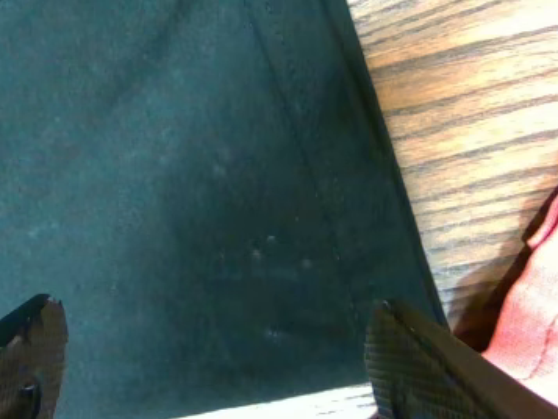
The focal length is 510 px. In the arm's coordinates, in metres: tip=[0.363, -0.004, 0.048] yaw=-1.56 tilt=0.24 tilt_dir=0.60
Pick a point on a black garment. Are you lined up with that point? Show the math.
Black garment: pixel (47, 96)
Spot straight below the gripper: (241, 213)
Gap right in the image: about -0.059 m
Gap up in the image: about 0.033 m
Image right, in the arm's axes = (cos(yaw), sin(yaw)) = (cos(-1.56), sin(-1.56)) = (0.011, -1.000)
Image up, in the arm's axes = (-sin(yaw), cos(yaw)) = (1.000, 0.011)
Move = gap right * image right + gap up * image up = -0.059 * (0.011, -1.000) + 0.033 * (1.000, 0.011) = (0.032, 0.059) m
New position = tip + move = (0.363, -0.004) + (0.032, 0.059) = (0.395, 0.055) m
Length of the move = sqrt(0.032^2 + 0.059^2) = 0.067 m
Lined up (within 0.02 m)? 0.067 >= 0.02, so no
